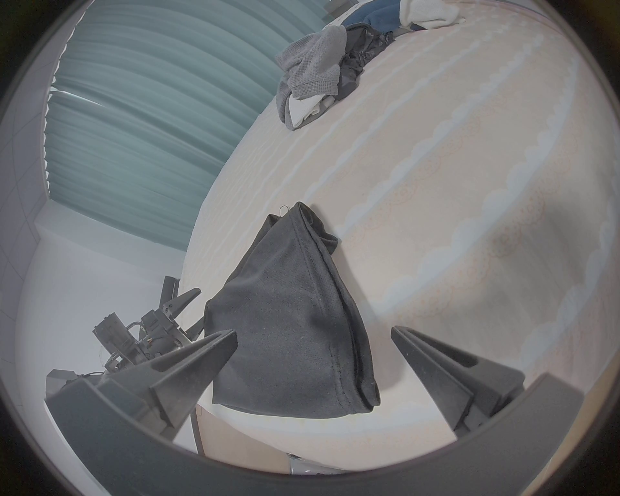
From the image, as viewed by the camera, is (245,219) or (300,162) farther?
(245,219)

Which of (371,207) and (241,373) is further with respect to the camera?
(241,373)

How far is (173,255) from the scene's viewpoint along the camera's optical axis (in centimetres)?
210.7

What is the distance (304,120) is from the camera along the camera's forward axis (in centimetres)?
28.1

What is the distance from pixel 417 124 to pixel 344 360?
0.212 metres

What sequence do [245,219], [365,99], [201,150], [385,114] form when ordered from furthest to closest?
[201,150], [245,219], [365,99], [385,114]

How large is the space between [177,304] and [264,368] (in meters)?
0.204

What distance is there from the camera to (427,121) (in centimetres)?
11.3

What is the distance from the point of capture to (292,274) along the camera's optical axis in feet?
0.490

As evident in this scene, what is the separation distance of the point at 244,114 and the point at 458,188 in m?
1.642

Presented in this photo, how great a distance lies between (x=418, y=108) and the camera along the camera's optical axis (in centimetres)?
12.2

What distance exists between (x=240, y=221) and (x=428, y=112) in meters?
0.375

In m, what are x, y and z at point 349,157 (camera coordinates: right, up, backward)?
(0.045, 0.103, -0.174)

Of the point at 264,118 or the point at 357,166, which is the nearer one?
the point at 357,166

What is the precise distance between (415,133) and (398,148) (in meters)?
0.024

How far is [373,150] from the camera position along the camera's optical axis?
152 millimetres

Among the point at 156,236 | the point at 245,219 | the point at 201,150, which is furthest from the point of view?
the point at 156,236

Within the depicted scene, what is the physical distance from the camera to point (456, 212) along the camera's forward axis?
0.087 m

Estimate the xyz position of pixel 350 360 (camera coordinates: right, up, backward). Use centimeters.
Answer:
(2.7, -7.3, -9.6)

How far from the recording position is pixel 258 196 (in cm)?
33.0

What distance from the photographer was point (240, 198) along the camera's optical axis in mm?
425

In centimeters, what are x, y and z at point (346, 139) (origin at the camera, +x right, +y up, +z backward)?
(4.6, 14.0, -18.9)

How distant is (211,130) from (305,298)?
1.711 meters
